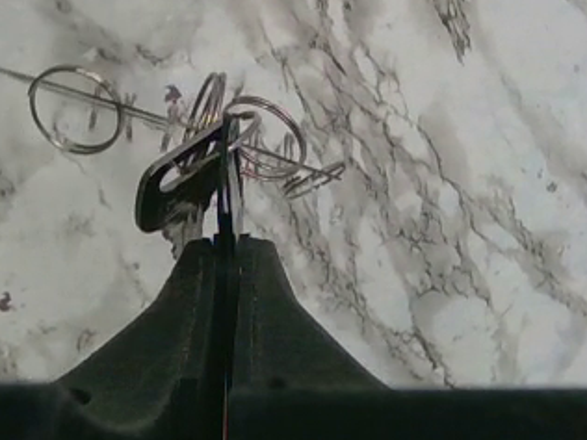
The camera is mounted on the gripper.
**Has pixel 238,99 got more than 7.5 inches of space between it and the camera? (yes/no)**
yes

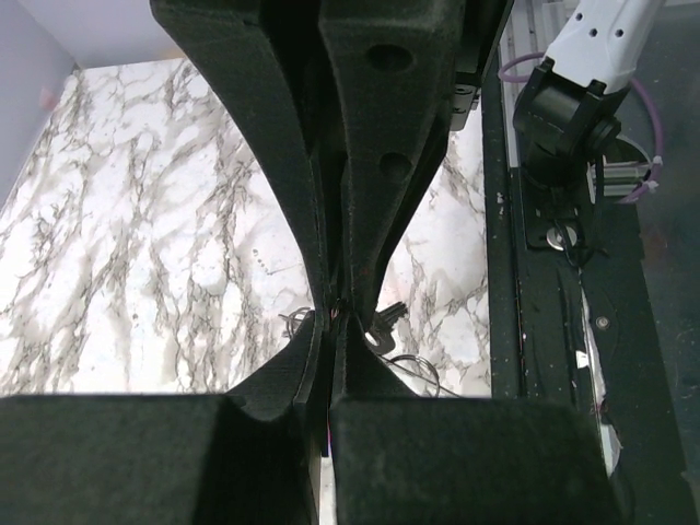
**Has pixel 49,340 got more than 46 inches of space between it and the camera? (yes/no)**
no

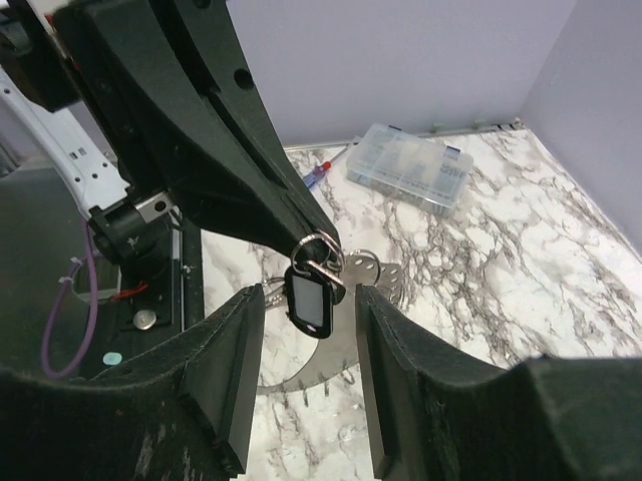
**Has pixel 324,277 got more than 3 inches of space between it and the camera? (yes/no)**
yes

